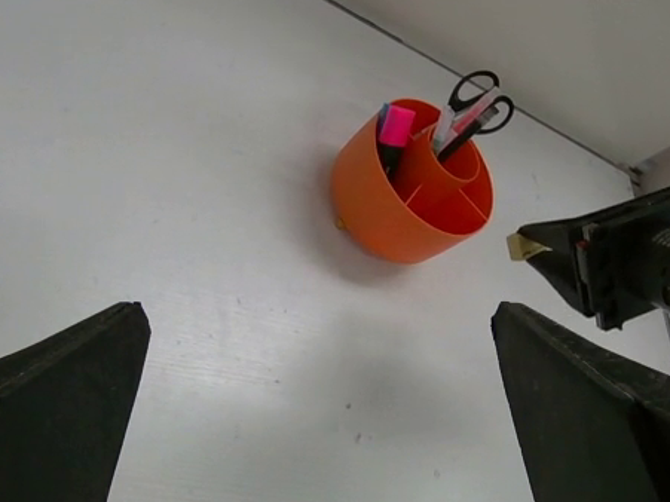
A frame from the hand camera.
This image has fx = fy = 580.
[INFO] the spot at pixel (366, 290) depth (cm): 56
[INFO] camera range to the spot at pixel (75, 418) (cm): 11
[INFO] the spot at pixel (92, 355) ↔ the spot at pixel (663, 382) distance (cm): 11
